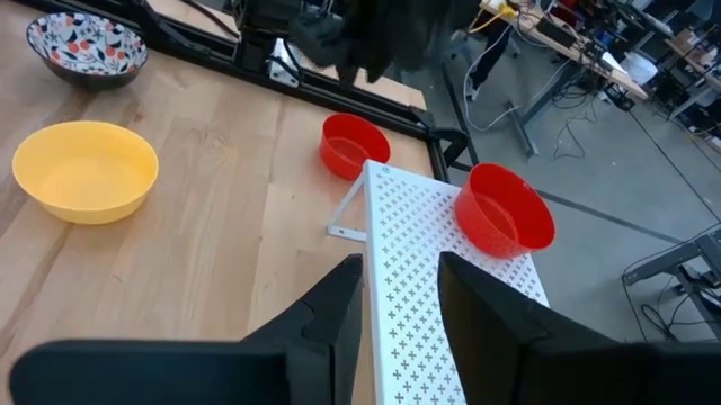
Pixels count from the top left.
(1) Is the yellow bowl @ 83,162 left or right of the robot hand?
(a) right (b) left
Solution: b
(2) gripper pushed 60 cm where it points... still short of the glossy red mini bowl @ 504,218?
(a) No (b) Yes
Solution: a
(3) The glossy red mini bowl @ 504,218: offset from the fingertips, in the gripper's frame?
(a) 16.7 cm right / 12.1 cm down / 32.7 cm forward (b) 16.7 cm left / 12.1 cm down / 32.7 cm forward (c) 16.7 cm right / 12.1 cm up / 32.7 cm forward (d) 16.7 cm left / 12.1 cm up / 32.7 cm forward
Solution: a
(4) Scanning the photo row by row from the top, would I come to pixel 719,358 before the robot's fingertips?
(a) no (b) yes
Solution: a
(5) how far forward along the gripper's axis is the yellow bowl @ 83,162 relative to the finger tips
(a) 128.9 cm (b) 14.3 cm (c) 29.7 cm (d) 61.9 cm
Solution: c
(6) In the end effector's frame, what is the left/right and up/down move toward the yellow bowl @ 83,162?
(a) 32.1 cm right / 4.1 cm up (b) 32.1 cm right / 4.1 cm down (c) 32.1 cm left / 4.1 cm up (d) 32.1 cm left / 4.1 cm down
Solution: d
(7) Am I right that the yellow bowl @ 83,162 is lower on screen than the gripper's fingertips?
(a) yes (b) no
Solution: b
